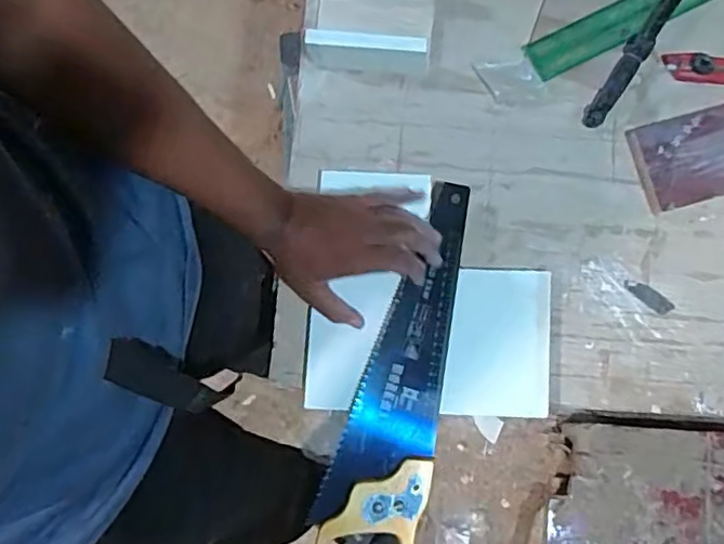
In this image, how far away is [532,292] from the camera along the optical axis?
618mm

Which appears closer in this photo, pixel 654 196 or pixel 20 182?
pixel 20 182

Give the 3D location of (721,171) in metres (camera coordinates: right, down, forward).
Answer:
(0.371, -0.104, 0.620)

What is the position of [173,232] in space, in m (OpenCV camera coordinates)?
(-0.145, -0.030, 0.532)

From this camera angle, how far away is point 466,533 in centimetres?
125.6

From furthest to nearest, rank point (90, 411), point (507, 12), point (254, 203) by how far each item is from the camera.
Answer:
point (507, 12)
point (254, 203)
point (90, 411)

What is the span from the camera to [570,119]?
2.200ft

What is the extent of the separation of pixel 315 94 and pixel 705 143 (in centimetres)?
41.7

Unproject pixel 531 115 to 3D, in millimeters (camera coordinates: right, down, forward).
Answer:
(185, -168, 677)

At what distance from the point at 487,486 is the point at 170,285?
37.08 inches

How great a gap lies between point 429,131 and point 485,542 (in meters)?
0.907

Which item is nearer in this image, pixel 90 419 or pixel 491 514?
pixel 90 419

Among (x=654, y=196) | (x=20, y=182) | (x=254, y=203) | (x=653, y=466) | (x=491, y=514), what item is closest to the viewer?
(x=20, y=182)

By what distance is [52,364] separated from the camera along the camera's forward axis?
36.6 centimetres

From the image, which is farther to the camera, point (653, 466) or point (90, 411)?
point (653, 466)

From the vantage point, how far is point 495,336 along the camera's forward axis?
0.619 meters

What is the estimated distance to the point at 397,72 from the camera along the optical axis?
705 millimetres

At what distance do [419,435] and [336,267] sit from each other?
0.182m

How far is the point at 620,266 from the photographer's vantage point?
63.4 centimetres

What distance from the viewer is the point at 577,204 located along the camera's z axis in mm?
653

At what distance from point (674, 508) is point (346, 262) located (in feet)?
3.018

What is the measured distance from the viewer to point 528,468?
124.6 centimetres

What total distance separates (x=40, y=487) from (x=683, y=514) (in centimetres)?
108.8
